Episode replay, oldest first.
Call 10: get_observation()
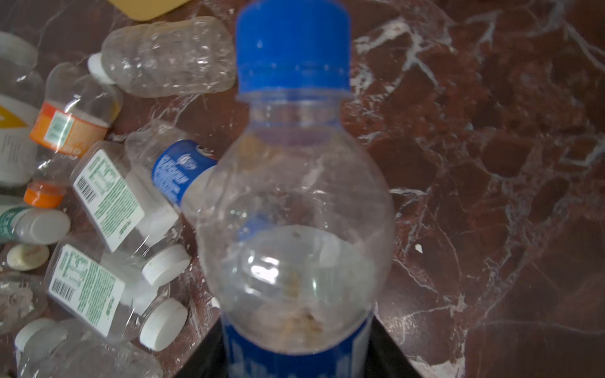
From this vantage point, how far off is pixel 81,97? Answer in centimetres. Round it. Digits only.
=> 23
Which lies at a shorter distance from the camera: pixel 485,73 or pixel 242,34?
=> pixel 242,34
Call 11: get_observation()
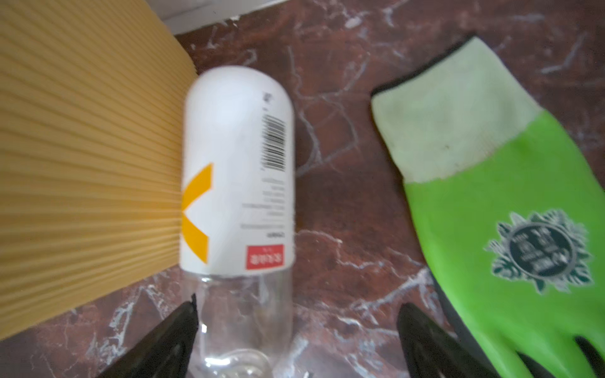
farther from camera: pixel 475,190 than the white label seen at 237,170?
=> Yes.
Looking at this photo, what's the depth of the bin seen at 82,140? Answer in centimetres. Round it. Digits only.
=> 8
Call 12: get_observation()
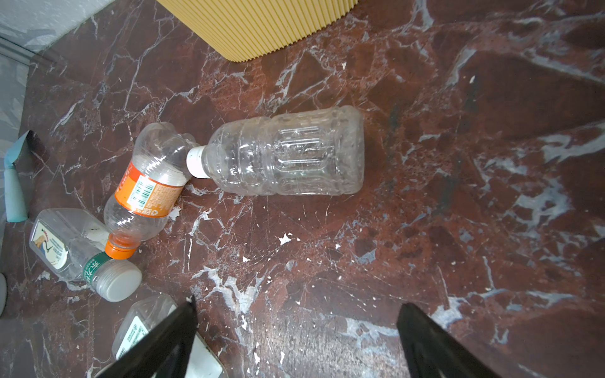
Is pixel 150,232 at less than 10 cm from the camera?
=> No.
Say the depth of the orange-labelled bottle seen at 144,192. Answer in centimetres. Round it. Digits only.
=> 22
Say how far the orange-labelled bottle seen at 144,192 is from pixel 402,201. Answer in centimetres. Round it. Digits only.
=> 25
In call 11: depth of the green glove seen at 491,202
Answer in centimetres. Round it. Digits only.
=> 13
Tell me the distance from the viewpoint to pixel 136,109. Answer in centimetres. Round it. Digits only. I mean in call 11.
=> 11
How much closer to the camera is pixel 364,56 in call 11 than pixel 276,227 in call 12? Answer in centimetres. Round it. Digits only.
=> 5
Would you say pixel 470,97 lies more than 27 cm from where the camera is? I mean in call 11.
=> No.
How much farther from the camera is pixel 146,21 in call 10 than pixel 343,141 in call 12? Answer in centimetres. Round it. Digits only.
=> 15
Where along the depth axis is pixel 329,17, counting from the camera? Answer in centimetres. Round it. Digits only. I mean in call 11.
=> 17
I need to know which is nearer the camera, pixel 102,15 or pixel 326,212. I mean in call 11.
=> pixel 102,15
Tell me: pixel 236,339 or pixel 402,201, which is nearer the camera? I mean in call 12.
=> pixel 402,201
